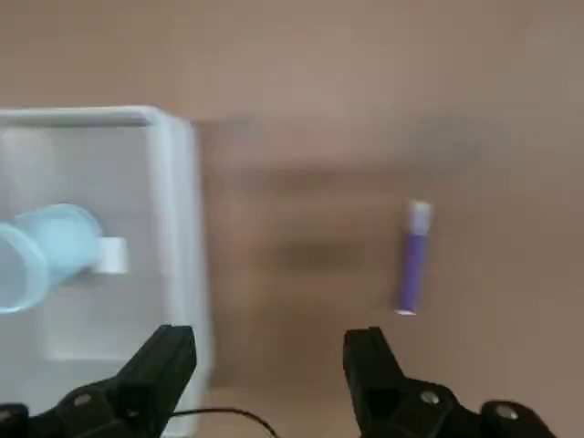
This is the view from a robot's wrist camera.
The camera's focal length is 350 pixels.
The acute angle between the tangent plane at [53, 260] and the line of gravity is 6 degrees.
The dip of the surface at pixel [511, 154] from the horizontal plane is 0 degrees.
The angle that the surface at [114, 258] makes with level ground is 1 degree.
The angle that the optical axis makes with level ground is 75 degrees.
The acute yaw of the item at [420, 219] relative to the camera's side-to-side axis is 87 degrees.
